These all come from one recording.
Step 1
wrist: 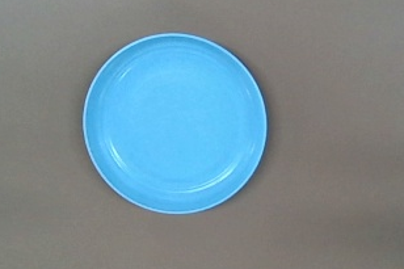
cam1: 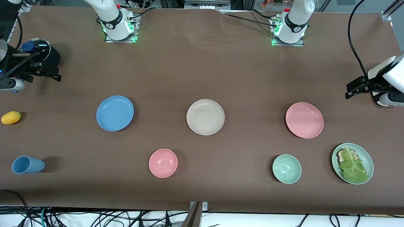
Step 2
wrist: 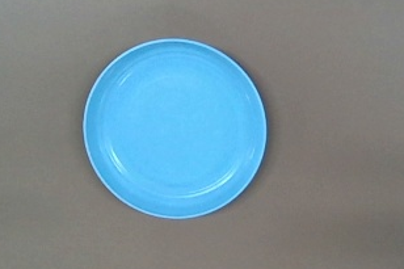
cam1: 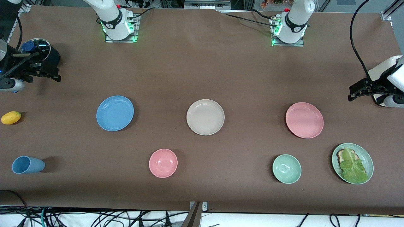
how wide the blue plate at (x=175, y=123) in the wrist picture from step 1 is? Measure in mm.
200 mm
